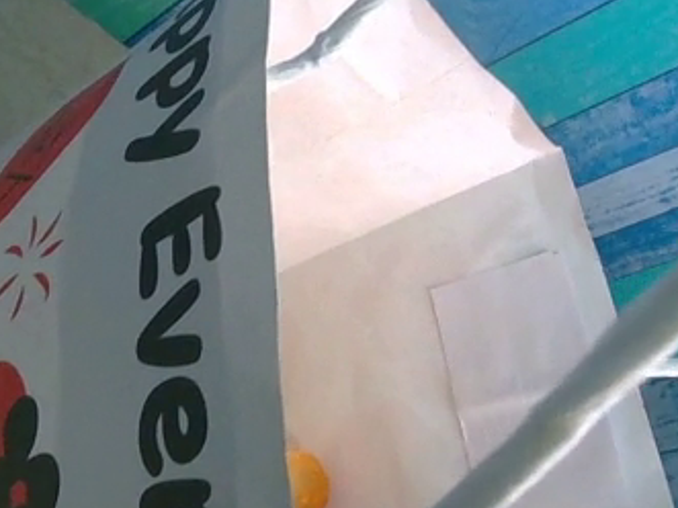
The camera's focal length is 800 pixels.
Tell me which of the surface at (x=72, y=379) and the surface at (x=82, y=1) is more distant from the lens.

It's the surface at (x=82, y=1).

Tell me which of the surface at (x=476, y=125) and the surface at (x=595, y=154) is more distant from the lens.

It's the surface at (x=595, y=154).

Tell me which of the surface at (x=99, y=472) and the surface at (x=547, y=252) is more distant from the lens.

It's the surface at (x=547, y=252).

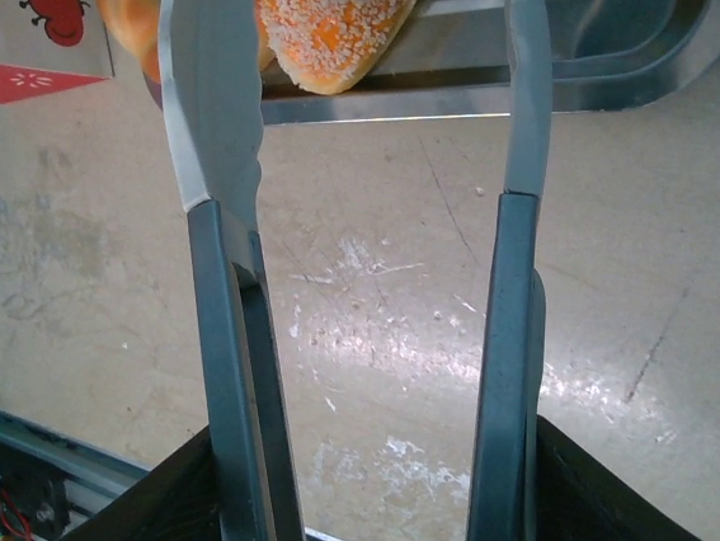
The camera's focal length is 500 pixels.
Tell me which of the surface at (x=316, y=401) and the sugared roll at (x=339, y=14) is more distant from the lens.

It's the surface at (x=316, y=401).

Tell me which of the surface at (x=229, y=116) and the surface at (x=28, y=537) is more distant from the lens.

It's the surface at (x=28, y=537).

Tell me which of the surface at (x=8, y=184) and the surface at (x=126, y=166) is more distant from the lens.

It's the surface at (x=8, y=184).

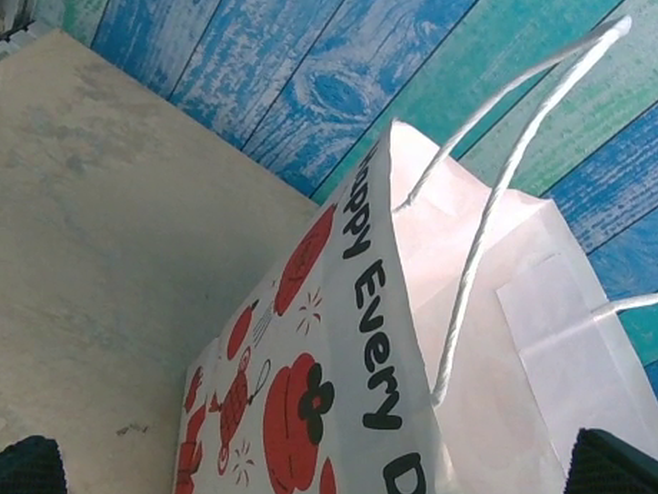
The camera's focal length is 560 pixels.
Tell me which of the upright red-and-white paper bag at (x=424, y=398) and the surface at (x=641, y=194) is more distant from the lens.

It's the surface at (x=641, y=194).

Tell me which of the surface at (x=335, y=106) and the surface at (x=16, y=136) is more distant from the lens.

It's the surface at (x=335, y=106).

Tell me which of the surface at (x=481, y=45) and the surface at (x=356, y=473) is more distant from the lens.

It's the surface at (x=481, y=45).

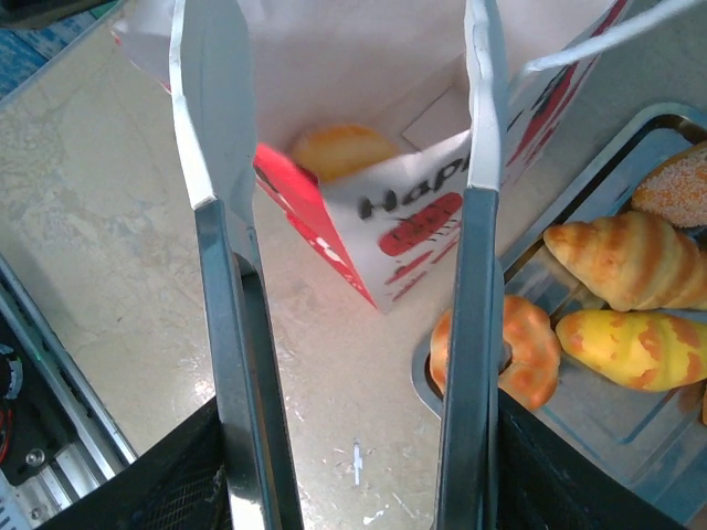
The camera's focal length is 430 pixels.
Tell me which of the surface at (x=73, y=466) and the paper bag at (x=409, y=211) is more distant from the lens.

It's the surface at (x=73, y=466).

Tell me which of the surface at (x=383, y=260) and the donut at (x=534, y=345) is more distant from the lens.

It's the donut at (x=534, y=345).

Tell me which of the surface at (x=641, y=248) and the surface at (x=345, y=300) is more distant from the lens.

It's the surface at (x=345, y=300).

